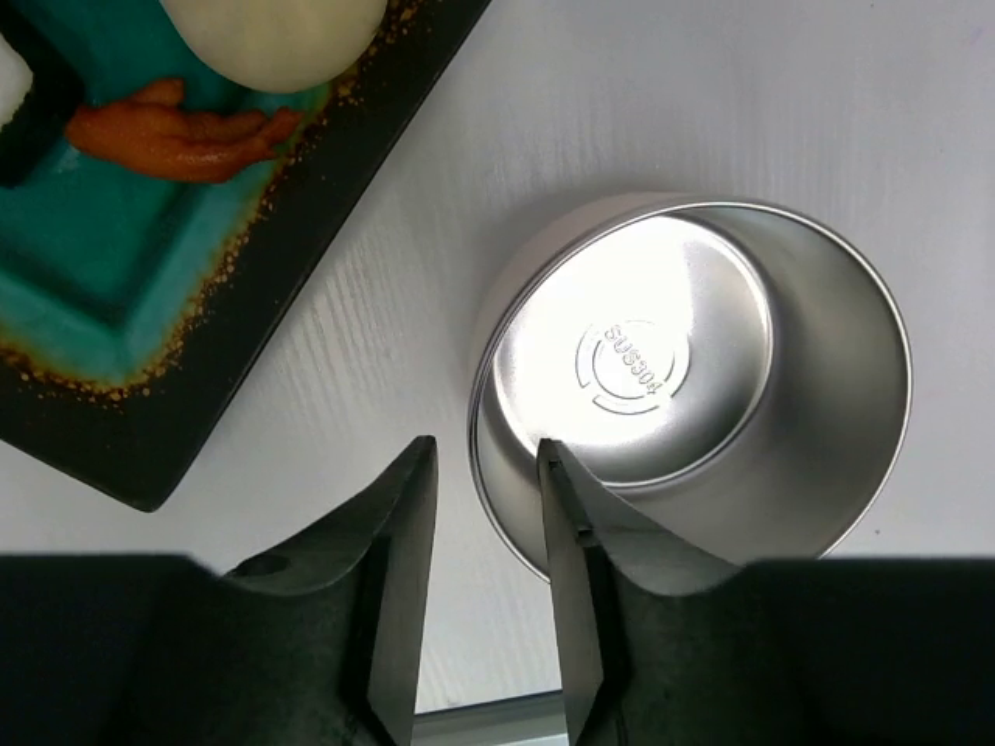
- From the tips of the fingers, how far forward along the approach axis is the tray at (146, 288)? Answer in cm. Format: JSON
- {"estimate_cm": 5.9}
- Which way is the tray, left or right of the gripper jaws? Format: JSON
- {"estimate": "left"}
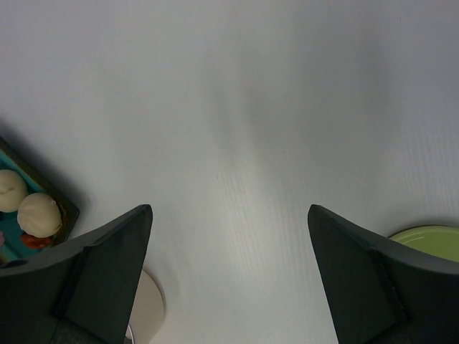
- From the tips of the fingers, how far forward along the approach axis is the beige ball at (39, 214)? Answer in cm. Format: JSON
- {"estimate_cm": 10.2}
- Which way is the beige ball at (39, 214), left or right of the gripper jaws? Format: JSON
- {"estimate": "left"}
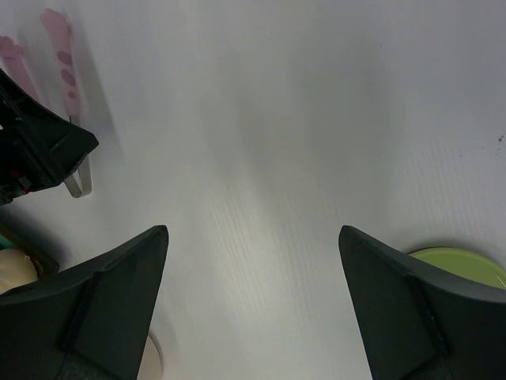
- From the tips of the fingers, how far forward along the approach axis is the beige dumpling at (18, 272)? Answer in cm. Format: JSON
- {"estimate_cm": 6.8}
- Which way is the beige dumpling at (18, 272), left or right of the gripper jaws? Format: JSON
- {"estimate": "left"}
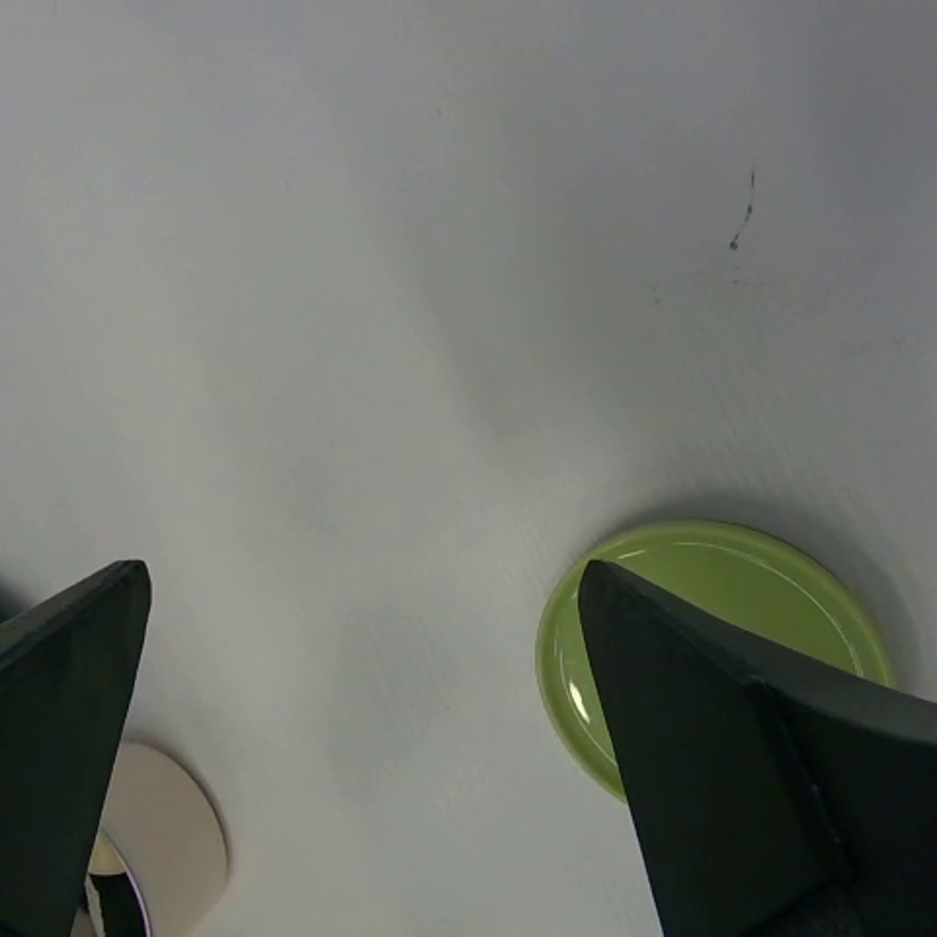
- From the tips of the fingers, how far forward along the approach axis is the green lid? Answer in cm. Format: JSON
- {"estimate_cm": 5.4}
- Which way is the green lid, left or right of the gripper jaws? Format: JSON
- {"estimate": "right"}
